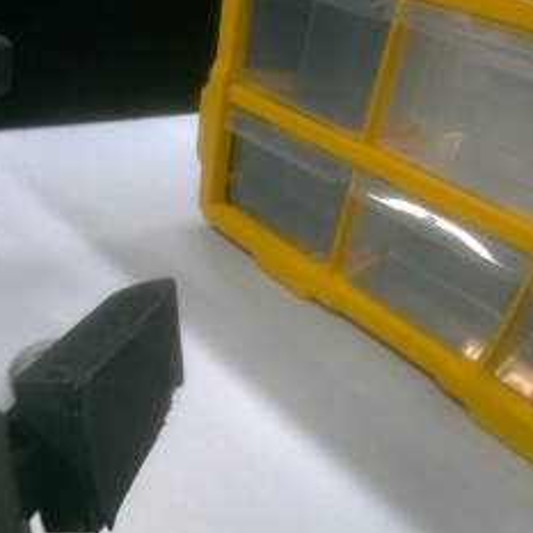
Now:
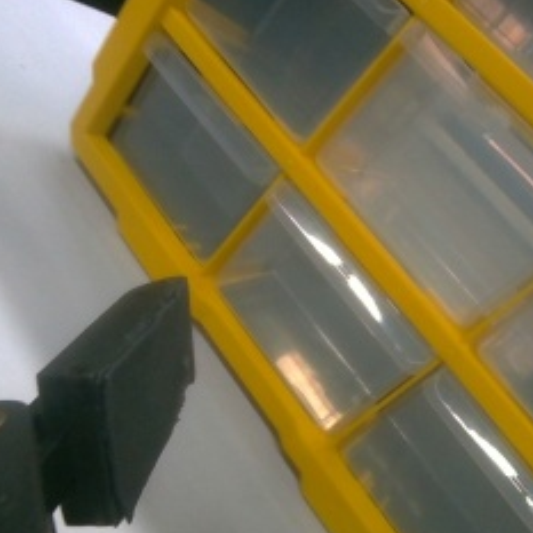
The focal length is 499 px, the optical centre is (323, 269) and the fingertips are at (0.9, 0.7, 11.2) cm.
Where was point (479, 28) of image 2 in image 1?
out of view
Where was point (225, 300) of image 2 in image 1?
[356, 287]
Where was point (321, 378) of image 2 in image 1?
[455, 320]
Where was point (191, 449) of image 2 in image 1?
[367, 410]
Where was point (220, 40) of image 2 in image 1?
[275, 90]
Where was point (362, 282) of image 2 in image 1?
[451, 224]
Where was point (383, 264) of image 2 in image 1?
[461, 201]
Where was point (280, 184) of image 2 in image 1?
[356, 176]
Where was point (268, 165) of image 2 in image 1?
[342, 166]
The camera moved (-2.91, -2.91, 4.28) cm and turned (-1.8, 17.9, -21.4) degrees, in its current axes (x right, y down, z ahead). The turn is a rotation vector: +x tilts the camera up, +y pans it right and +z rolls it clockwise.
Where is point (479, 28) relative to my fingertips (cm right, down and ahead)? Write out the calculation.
Same point in image 1: out of view, so can't triangulate
Depth by eye ≈ 21.2 cm
Right of the camera = (x - centre x) × depth / focal length = (479 - 323) × 21.2 / 499 = 6.6 cm
Down from the camera = (y - centre y) × depth / focal length = (28 - 269) × 21.2 / 499 = -10.2 cm
Offset = (right, down, depth) - fingertips = (6.6, -10.2, 21.2) - (0.9, 0.7, 11.2) = (5.7, -10.9, 10.0) cm
Would closing now pinch that exact spot? no
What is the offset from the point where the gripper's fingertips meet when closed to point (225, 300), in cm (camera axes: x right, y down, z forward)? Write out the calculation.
Same point in image 1: (356, 287)
Lens distortion: small
Corrected for the turn = (356, 287) rotated by (1.8, -17.9, 21.4) degrees = (195, 253)
Shift in y = 253 - 300 = -47 px
Pixels from centre = 253 - 269 = -16 px
Depth = (focal length × move down - pixels from centre × move ahead) / shift = (499 × (-2.91) - (-16) × 4.28) / (-47) = (-1452.09 - (-68.48)) / (-47) = -1383.61 / (-47) = 29.4 cm
Right of the camera = (x - centre x) × depth / focal length = (225 - 323) × 29.4 / 499 = -5.8 cm
Down from the camera = (y - centre y) × depth / focal length = (300 - 269) × 29.4 / 499 = 1.8 cm
Offset = (right, down, depth) - fingertips = (-5.8, 1.8, 29.4) - (0.9, 0.7, 11.2) = (-6.7, 1.1, 18.2) cm
Would closing now pinch that exact spot? no
